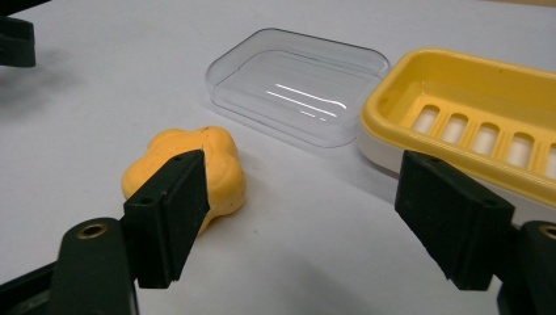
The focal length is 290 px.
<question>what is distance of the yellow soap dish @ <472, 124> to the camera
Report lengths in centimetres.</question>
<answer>17.7 cm</answer>
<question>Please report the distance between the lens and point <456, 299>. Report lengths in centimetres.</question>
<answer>12.3 cm</answer>
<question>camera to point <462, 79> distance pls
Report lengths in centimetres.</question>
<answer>18.4 cm</answer>
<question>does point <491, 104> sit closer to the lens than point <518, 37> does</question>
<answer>Yes</answer>
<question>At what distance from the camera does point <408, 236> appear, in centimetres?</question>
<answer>14.4 cm</answer>
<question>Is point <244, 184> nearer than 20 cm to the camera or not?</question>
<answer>Yes</answer>
